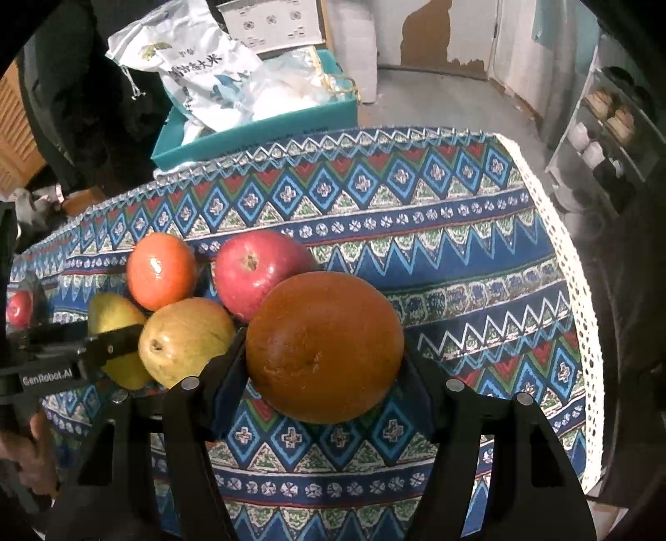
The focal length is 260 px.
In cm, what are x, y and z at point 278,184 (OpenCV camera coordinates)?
(-4.2, -8.2, 23.6)

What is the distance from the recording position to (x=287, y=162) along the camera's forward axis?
23.8cm

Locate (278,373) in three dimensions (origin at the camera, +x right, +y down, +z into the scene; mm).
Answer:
(-15, 36, 83)

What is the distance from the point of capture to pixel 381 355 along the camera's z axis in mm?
83

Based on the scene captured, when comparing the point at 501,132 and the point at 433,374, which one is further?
the point at 501,132

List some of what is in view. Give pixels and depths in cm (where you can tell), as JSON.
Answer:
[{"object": "red apple", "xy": [256, 271], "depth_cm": 15.2}, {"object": "large orange", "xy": [325, 346], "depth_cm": 8.1}, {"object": "held pear", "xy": [113, 314], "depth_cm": 14.2}, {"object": "yellow pear", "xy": [185, 339], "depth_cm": 12.2}, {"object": "metal shelf rack", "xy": [604, 125]}]

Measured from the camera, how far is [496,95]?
0.929 metres

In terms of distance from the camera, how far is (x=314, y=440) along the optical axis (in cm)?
14.9

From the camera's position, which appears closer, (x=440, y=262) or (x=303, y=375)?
(x=303, y=375)

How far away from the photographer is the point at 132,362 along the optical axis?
14.4 cm

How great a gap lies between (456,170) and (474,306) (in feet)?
0.432

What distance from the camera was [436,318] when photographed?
174 millimetres

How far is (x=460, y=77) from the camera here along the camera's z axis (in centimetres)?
102.7

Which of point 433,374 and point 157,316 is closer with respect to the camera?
point 433,374

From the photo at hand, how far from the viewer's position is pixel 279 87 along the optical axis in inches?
13.28

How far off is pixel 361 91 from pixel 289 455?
3.652ft

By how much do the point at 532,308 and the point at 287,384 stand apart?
18.8 cm

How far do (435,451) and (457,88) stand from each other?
150.6 centimetres
